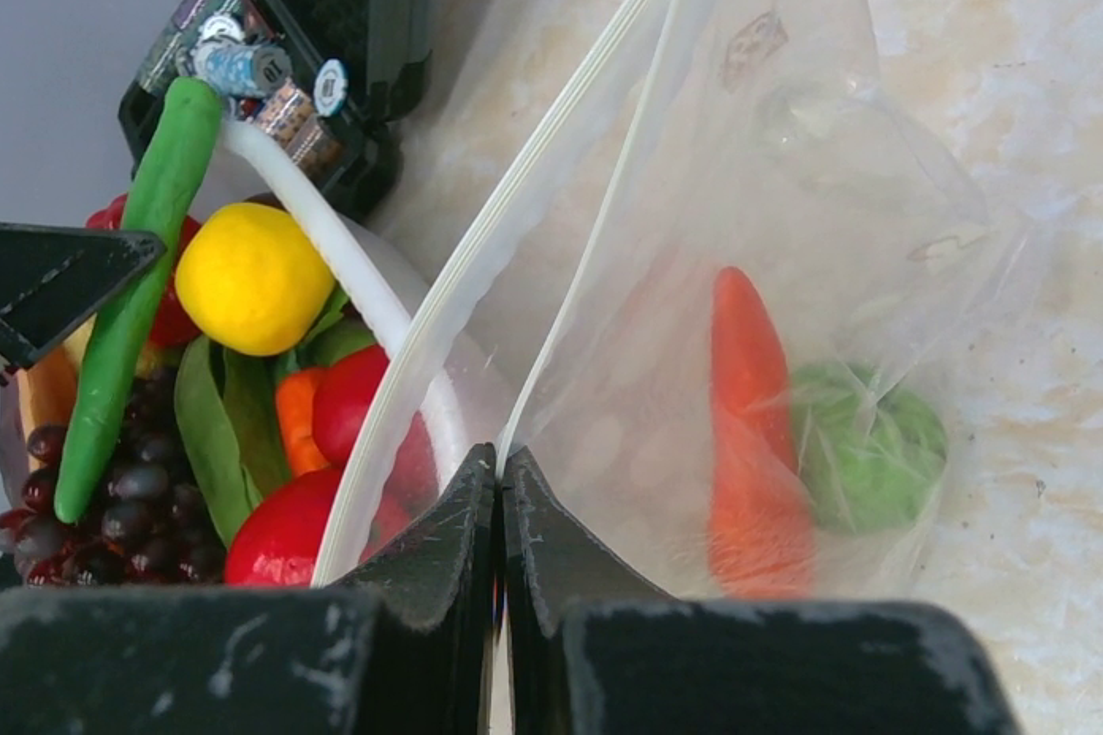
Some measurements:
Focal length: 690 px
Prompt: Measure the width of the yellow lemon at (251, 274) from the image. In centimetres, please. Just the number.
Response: 7.1

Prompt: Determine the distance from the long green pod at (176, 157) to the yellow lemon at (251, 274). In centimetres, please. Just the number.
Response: 8.0

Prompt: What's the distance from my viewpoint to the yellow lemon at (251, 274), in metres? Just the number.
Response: 0.333

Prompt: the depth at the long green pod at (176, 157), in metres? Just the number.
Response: 0.351

